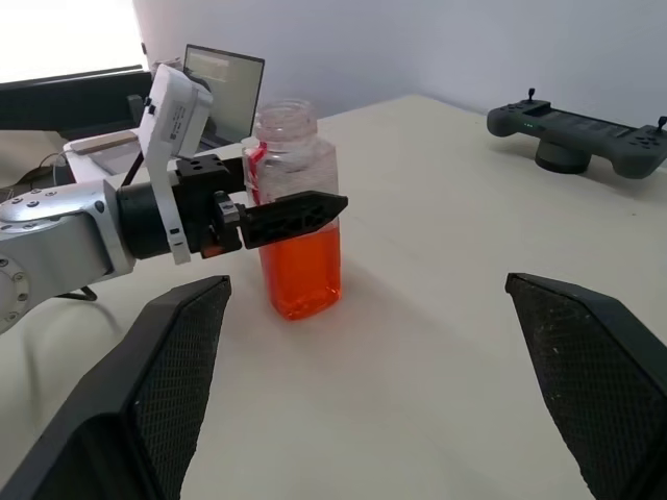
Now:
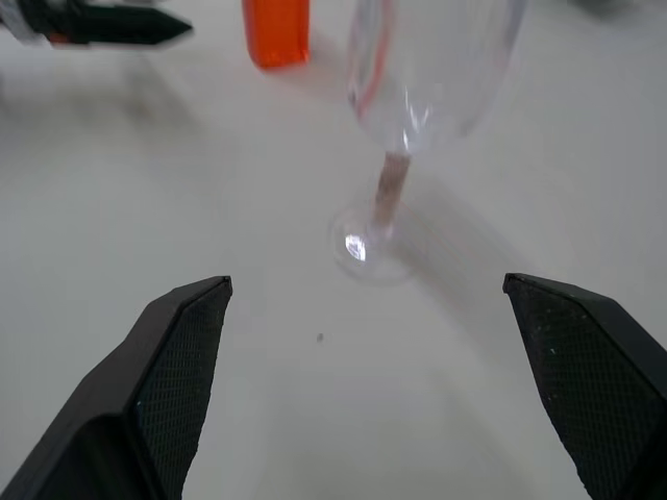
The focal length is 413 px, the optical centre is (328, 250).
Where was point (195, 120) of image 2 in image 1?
[210, 413]
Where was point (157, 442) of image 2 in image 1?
on the gripper
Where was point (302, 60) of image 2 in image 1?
[333, 300]
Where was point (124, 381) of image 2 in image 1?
on the gripper
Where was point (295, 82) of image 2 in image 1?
[330, 332]
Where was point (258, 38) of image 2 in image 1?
[282, 286]
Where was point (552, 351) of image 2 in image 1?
on the gripper
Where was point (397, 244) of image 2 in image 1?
out of view
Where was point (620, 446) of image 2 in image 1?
on the gripper
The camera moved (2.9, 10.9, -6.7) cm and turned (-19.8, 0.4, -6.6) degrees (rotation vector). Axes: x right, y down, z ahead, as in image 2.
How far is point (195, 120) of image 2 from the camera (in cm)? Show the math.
Match in image 1: (210, 413)
Lens distortion: small
Without the rotation = (210, 413) rotated by (19.8, -0.4, 6.6) degrees = (206, 249)
Disparity in y = 249 - 120 = 129 px
Pixels from centre = 249 - 250 = -1 px
Depth = (focal length * move down - pixels from centre * move ahead) / disparity = (413 * 10.9 - (-1) * (-6.7)) / 129 = (4501.7 - 6.7) / 129 = 4495 / 129 = 34.8 cm
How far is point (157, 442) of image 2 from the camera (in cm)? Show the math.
Match in image 1: it moves with the camera, so can't triangulate
Estimated depth: about 6.2 cm
